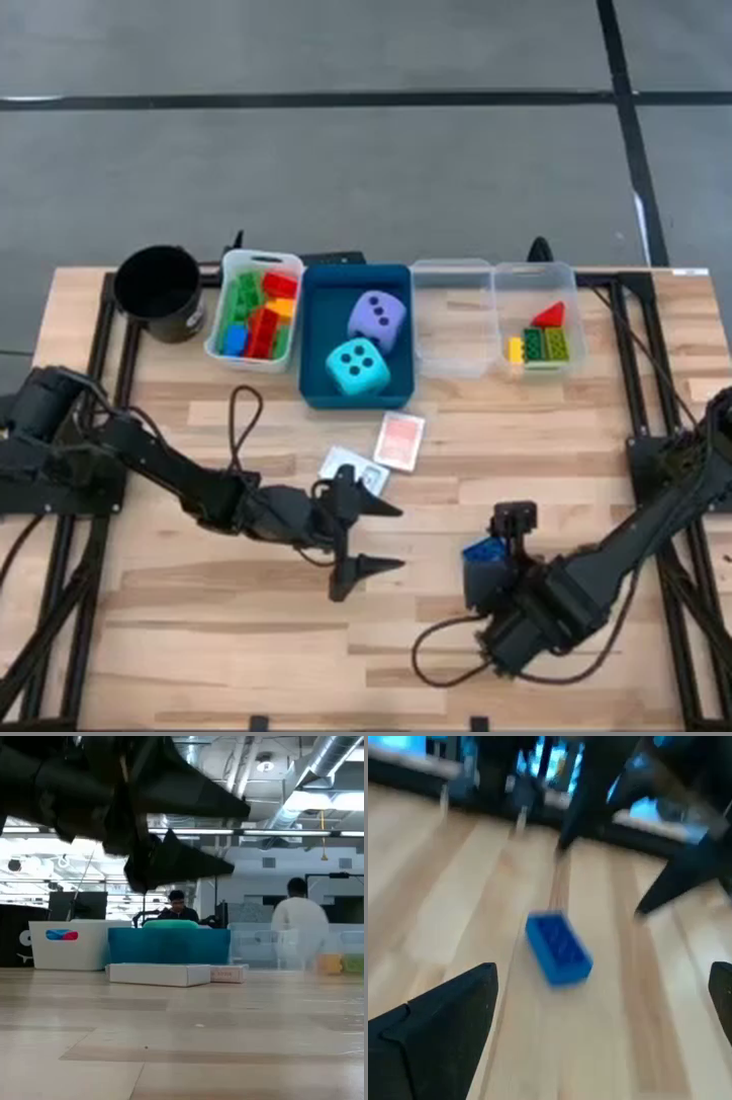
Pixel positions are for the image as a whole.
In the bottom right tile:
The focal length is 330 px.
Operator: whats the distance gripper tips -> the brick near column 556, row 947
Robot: 14.9 cm, roughly.
